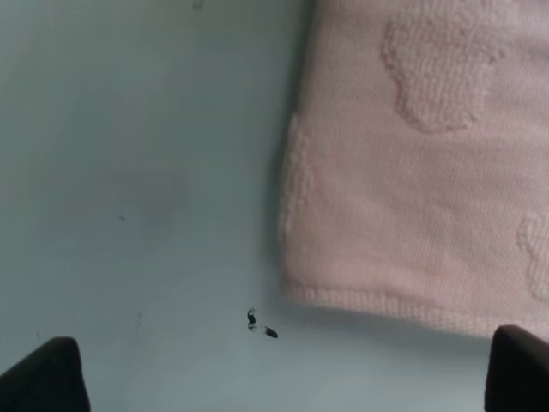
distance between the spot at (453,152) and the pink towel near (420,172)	1 centimeter
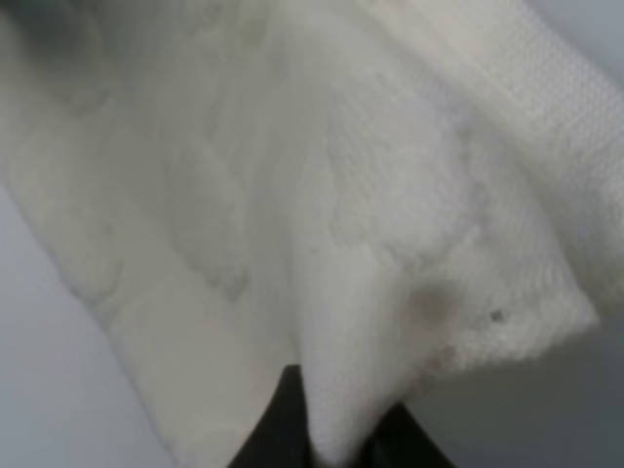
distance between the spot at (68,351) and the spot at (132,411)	4 centimeters
